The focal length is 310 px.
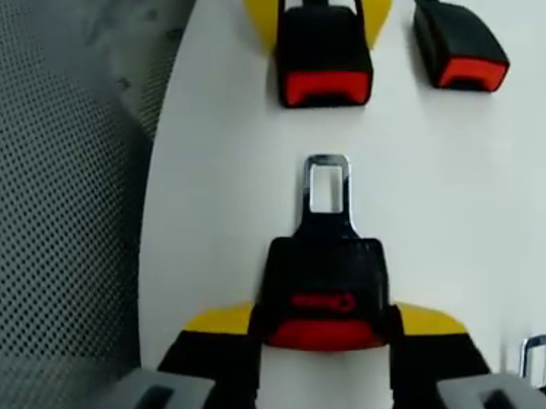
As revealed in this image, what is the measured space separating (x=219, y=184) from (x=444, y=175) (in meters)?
0.12

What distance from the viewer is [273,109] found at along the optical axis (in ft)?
0.56

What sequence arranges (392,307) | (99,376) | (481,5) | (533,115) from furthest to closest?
1. (481,5)
2. (533,115)
3. (99,376)
4. (392,307)

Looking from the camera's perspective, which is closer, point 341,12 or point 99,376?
point 99,376

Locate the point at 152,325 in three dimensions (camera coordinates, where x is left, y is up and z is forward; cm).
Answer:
(6.2, -6.2, 14.0)

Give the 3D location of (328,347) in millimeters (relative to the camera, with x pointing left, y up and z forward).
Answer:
(-19, -55, 107)

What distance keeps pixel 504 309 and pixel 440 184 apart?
77mm

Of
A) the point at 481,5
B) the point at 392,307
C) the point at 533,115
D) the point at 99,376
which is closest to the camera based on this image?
the point at 392,307

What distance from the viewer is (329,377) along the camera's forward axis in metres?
0.12

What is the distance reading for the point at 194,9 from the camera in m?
0.22

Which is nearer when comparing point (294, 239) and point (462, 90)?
point (294, 239)

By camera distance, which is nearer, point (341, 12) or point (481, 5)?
point (341, 12)

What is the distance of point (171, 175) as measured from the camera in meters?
0.17

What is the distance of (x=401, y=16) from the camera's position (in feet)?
0.62

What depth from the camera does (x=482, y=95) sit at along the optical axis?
15.8 cm

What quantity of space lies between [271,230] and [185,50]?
14.7 cm

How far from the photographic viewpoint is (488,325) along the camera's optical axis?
118 millimetres

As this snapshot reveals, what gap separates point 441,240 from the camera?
13.5 cm

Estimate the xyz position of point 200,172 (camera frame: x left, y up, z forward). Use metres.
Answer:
(0.039, 0.017, 0.163)

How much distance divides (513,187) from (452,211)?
4.7 cm

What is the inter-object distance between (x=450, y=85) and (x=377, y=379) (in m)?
0.17

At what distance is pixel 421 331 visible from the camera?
82mm
